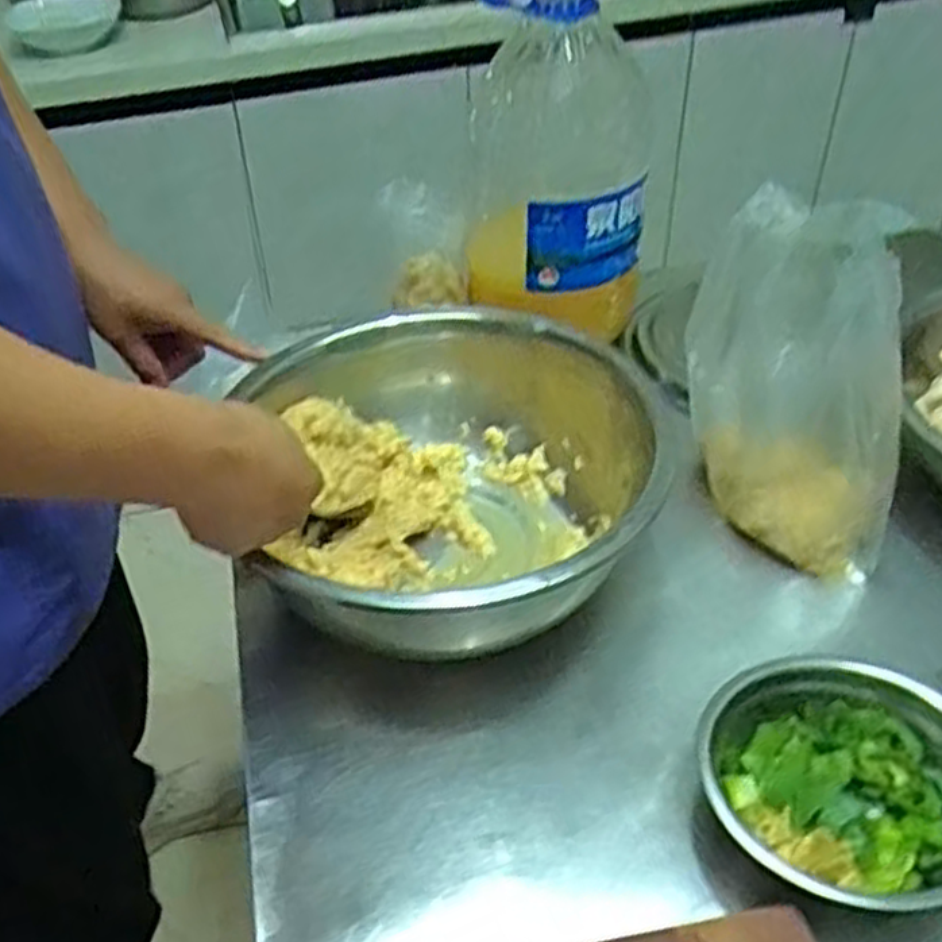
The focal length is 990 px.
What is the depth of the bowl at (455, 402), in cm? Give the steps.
Opposite edges: (226, 397), (655, 397)
Real size ≈ 32.6 cm
Size in the image = 655 - 226 = 429 px
Depth = focal length · real size / size in the image = 990 · 32.6 / 429 = 75.2 cm
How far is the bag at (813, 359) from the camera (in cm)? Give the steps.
Opposite edges: (848, 201), (827, 579)
Real size ≈ 26.8 cm
Size in the image = √((848 - 827)² + (579 - 201)²) = 379 px
Depth = focal length · real size / size in the image = 990 · 26.8 / 379 = 70.0 cm
